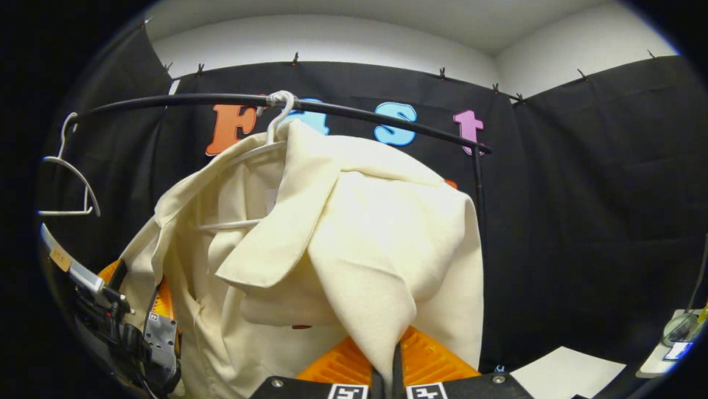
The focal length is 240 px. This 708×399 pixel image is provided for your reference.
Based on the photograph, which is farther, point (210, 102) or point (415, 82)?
point (415, 82)

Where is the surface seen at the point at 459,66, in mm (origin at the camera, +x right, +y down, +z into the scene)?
(1027, -1609, 1896)

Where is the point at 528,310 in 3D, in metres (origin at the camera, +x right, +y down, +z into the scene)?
(0.975, 0.709, 0.917)

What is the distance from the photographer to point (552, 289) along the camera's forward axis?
0.835 m

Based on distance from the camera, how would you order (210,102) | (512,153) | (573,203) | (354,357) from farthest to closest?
(512,153) > (573,203) > (210,102) > (354,357)

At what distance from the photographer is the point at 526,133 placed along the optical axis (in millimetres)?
1173

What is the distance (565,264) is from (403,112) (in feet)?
4.109

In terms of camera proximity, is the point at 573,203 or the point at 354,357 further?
the point at 573,203

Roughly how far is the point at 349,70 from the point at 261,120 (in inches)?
21.47

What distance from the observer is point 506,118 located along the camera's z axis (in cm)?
118.4

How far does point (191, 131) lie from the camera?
34.35 inches

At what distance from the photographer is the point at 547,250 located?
0.936m

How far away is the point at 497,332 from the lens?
0.933 m

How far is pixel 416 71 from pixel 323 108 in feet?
3.719

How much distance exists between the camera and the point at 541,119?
1.068 m

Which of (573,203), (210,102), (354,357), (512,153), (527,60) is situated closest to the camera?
(354,357)

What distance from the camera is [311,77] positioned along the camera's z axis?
103.9 centimetres

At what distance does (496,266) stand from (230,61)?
92.84 inches

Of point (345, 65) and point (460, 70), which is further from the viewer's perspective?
point (460, 70)

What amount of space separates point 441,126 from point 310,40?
5.040ft

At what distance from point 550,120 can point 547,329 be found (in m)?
1.440

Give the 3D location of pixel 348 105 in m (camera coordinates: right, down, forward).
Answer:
(-0.035, -0.500, 1.031)

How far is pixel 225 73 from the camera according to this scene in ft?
3.250
